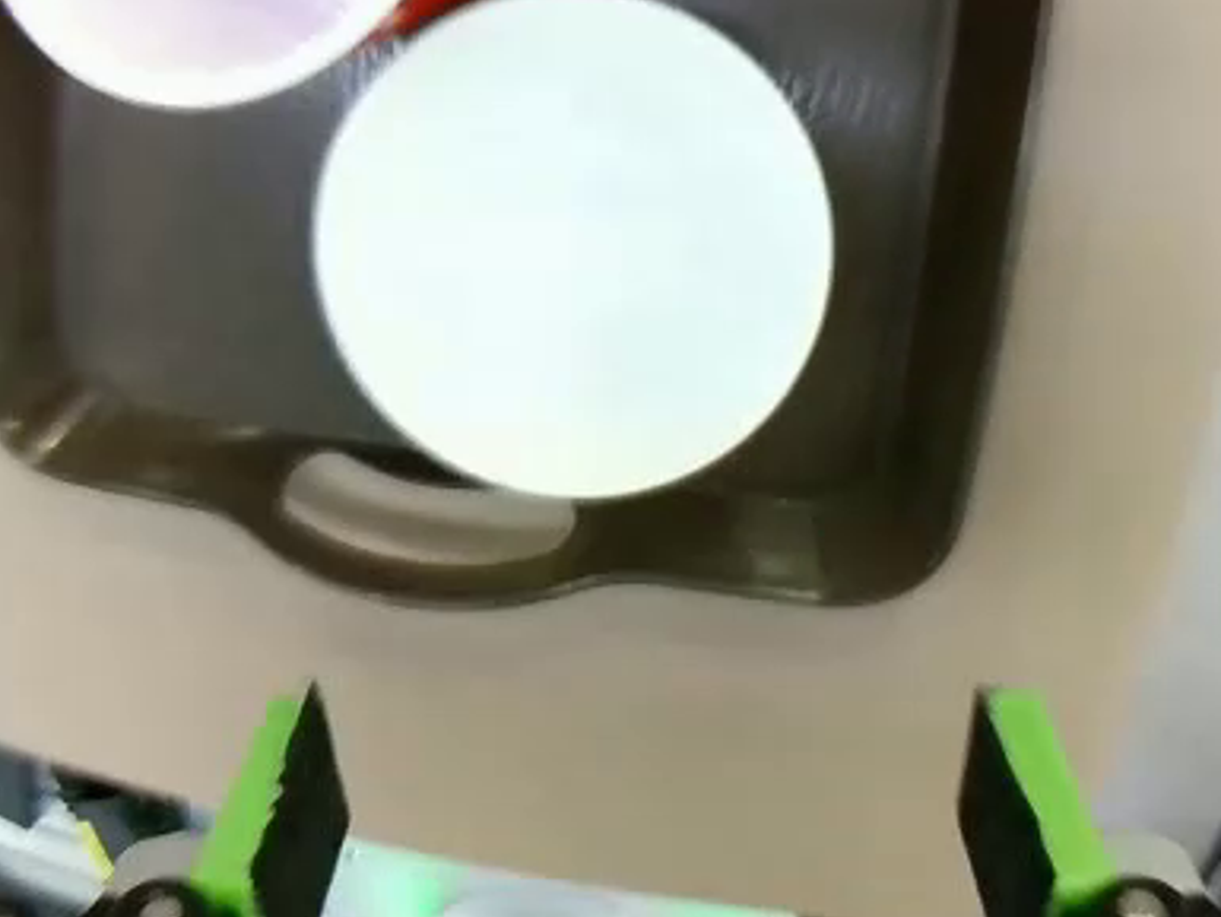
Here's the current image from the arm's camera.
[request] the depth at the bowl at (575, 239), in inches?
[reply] Around 9.9 inches.
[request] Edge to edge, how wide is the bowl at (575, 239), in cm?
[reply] Around 11.5 centimeters.
